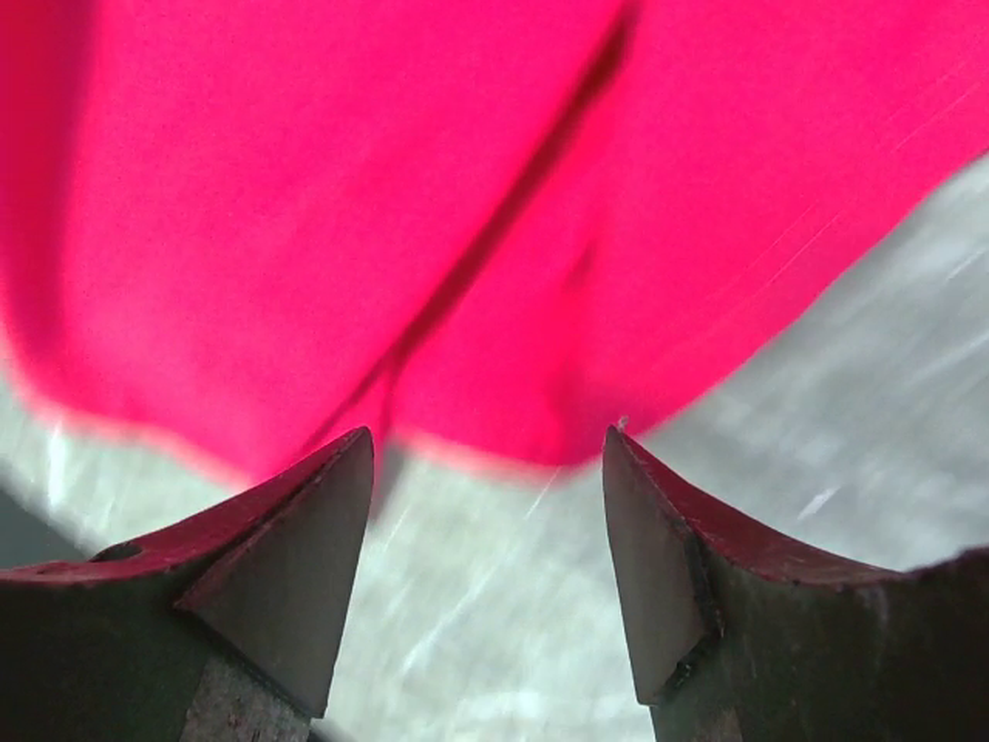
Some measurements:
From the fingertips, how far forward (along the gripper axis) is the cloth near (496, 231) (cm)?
6.7
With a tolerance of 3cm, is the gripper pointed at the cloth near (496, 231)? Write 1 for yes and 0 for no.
1
